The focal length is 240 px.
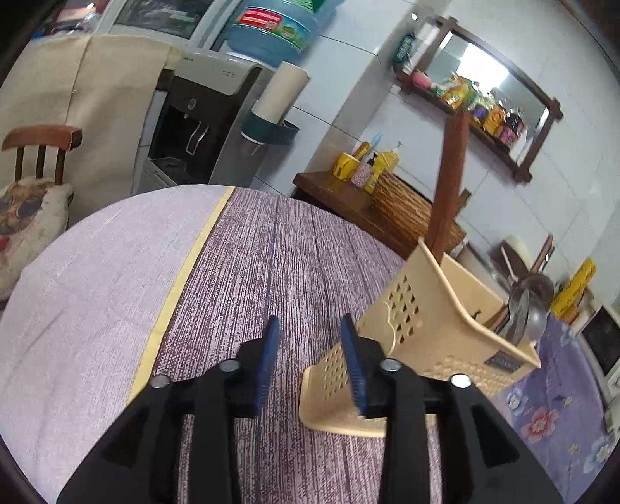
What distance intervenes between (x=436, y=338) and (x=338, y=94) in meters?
0.78

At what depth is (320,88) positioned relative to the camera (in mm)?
629

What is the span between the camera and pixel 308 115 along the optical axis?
68.2 cm

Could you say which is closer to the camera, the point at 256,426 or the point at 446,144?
the point at 446,144

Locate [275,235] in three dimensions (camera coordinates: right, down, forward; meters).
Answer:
(-0.052, -0.038, 0.354)

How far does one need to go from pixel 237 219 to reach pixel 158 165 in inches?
22.47

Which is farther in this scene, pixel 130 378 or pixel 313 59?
pixel 313 59

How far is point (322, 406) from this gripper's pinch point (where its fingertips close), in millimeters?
76

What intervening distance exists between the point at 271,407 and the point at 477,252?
0.76 m

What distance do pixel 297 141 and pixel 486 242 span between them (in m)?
0.98

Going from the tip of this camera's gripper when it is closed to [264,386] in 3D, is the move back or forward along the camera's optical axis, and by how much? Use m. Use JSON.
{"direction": "back", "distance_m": 0.055}

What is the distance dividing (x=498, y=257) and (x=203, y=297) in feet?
3.49

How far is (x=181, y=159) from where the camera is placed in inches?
24.48

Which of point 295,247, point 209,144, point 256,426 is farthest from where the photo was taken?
point 209,144

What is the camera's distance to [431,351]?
0.09 m

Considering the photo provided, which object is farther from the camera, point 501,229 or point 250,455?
point 501,229

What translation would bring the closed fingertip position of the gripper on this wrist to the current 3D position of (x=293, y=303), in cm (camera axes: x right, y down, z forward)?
(-1.9, 1.4, 13.5)

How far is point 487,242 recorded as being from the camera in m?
0.93

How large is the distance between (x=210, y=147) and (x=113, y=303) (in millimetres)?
537

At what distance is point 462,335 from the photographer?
0.08 metres

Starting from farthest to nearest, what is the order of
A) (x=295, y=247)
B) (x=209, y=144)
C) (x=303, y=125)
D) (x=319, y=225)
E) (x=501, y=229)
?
(x=501, y=229)
(x=303, y=125)
(x=209, y=144)
(x=319, y=225)
(x=295, y=247)

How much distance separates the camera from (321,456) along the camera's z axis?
143 mm

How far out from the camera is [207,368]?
160 millimetres

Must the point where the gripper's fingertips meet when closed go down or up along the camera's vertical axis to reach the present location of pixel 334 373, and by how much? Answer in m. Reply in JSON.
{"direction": "down", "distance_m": 0.047}

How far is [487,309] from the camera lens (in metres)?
0.16

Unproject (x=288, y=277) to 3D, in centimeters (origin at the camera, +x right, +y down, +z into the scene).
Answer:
(-2.8, 2.1, 29.8)

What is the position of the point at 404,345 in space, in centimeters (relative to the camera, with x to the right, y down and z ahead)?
(4.6, 4.2, 10.6)
